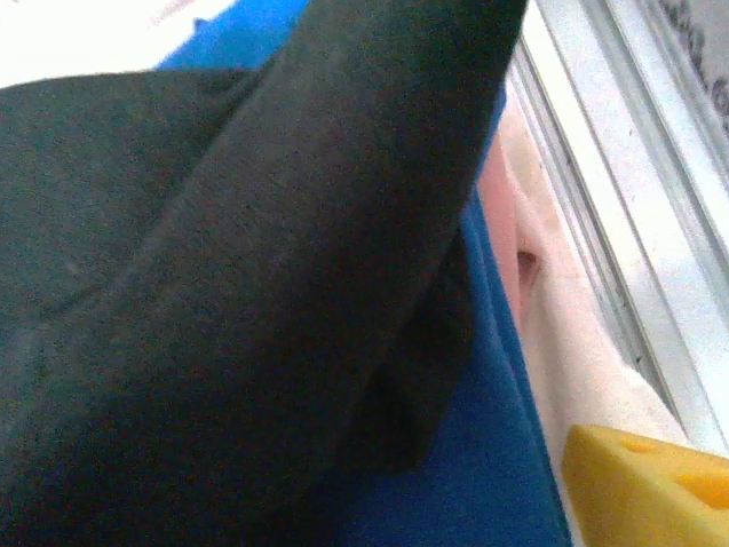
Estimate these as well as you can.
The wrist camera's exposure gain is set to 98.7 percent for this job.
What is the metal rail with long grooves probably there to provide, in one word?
Support

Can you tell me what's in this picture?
A close-up of a rumpled black cloth over blue and pale pink fabric, with a silvery metal rail on the right and a yellow object in the lower right corner.

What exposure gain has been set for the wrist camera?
98.7 percent

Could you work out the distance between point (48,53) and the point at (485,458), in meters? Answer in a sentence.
My estimate is 0.314 m.

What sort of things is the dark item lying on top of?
Other pieces of fabric

